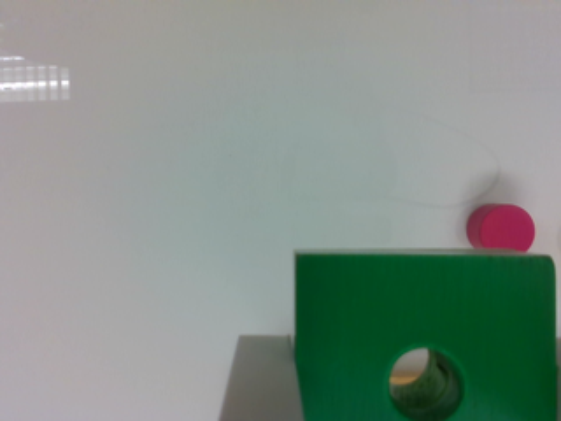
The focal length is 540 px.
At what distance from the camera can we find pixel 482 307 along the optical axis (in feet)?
0.351

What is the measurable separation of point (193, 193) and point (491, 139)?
0.670 ft

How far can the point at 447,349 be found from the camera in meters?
0.106

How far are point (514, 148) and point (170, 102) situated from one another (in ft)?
0.765

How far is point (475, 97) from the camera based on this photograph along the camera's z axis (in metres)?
0.362

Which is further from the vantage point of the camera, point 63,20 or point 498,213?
point 63,20

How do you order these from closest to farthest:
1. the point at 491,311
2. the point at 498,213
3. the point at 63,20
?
the point at 491,311
the point at 498,213
the point at 63,20

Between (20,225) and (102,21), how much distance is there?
148mm

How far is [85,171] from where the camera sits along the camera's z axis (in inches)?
14.43

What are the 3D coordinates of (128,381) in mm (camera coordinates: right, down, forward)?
(-105, 118, 372)

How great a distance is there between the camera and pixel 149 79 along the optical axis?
36.4 cm

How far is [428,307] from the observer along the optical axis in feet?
0.350

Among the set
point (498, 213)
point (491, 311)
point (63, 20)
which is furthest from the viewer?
point (63, 20)

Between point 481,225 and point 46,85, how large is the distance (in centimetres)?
30.0

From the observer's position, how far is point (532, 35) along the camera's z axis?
360mm

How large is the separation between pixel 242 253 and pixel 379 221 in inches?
3.78

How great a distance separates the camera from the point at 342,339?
106 mm

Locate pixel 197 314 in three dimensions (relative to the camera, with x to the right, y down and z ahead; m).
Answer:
(-0.058, 0.072, 0.370)

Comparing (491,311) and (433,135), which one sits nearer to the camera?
(491,311)

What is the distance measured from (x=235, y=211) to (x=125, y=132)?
0.092m

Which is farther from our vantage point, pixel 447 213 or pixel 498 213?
pixel 447 213

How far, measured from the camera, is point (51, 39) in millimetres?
363

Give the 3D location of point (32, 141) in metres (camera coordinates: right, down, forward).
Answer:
(-0.168, -0.046, 0.366)
